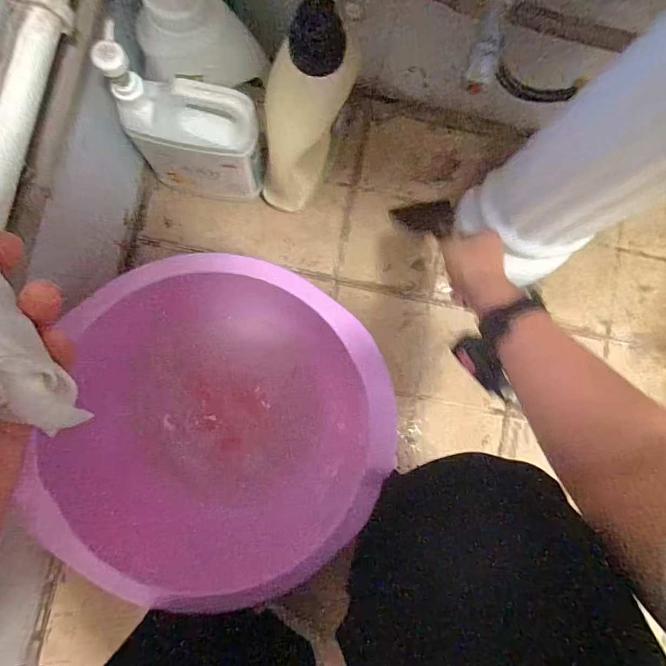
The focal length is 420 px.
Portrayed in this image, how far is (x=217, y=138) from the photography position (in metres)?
0.447

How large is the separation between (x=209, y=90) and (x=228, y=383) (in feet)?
1.098

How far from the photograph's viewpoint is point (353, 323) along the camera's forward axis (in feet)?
1.533

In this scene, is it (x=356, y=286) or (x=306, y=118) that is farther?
(x=356, y=286)

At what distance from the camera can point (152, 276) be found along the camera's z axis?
1.569ft

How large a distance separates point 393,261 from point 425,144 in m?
0.190

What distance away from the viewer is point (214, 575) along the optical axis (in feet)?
1.600

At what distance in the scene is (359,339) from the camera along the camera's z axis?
1.529 feet

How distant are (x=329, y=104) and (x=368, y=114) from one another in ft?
0.676

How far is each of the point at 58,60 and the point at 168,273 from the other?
0.213 m

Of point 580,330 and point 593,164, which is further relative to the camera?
point 580,330

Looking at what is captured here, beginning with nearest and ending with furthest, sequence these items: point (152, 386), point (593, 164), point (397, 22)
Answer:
point (593, 164), point (152, 386), point (397, 22)

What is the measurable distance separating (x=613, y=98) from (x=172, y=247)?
52.9 centimetres

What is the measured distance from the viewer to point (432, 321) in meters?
0.647

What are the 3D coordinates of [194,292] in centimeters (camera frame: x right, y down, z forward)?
(-16.7, -4.9, 51.1)

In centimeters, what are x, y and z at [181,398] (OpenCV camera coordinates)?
(-18.6, 8.1, 52.2)

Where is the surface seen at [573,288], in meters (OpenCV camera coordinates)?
(0.375, -0.069, 0.661)

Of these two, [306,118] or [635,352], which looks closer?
[306,118]

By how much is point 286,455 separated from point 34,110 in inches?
17.70

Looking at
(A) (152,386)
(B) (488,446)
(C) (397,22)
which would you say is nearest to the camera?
(A) (152,386)

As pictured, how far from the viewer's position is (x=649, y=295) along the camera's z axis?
2.221 feet

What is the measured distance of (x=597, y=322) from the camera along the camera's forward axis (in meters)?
0.669

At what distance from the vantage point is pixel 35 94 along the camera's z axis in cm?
32.8
